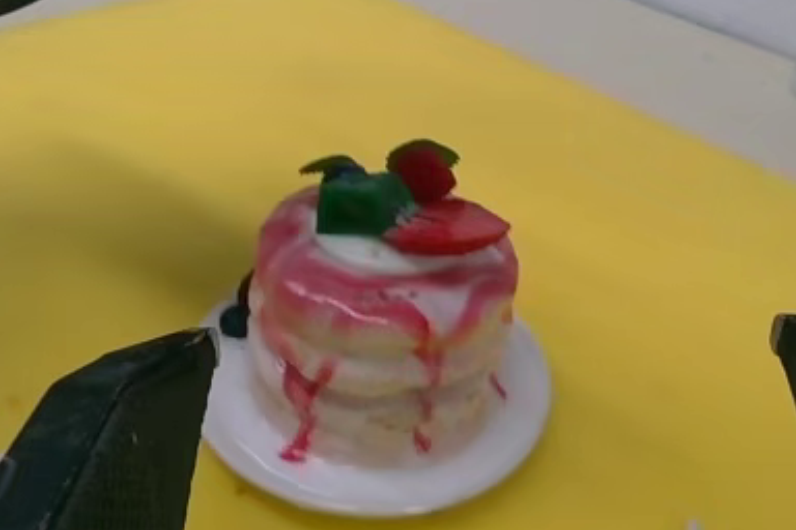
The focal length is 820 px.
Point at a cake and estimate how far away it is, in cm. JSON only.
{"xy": [374, 313], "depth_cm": 21.4}
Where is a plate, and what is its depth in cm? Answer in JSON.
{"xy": [239, 433], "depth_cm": 24.5}
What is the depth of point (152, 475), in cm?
7.9
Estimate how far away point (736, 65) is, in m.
0.61
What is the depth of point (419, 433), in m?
0.24
